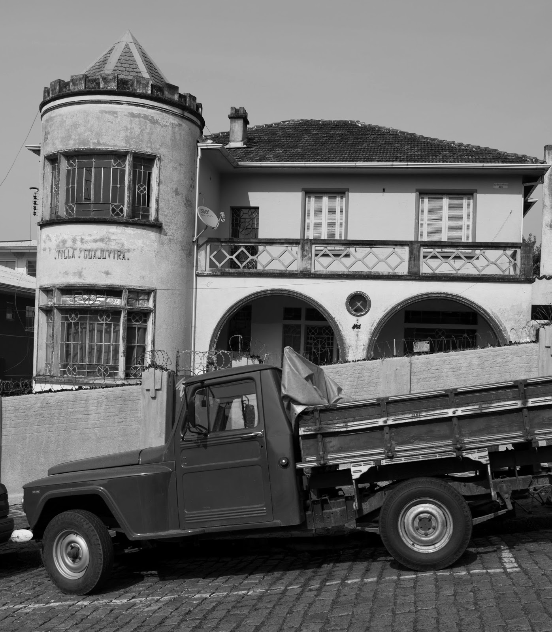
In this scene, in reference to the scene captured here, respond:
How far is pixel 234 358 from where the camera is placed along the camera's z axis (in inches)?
674

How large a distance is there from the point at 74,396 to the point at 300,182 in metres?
9.09

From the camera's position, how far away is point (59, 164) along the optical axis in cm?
1577

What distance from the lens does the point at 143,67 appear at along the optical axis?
1647 centimetres

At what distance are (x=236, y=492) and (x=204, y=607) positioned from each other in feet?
3.53

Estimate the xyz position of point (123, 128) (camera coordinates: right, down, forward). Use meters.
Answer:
(-3.28, -4.01, 15.54)

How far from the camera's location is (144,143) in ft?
51.5

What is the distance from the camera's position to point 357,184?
18.7 meters

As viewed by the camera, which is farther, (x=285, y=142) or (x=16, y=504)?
(x=285, y=142)

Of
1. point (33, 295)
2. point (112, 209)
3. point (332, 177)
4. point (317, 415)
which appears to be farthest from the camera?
point (33, 295)

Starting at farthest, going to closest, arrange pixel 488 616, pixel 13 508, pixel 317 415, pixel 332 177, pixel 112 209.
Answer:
pixel 332 177
pixel 112 209
pixel 13 508
pixel 317 415
pixel 488 616

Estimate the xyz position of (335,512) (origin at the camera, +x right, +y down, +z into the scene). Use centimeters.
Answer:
(57, 189, 696)

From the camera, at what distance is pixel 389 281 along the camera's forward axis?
1656 centimetres

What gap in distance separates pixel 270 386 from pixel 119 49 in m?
12.4

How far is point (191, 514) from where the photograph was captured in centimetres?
708

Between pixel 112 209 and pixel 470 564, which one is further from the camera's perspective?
pixel 112 209

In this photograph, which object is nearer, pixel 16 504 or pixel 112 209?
pixel 16 504

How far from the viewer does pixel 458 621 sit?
5.49 m

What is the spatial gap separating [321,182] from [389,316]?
4.42 metres

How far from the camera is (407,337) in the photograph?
19.2 metres

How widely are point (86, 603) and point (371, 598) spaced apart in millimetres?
2722

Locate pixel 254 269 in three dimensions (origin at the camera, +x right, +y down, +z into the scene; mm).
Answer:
(-503, -1094, 17094)

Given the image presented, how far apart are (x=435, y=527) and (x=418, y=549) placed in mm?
262
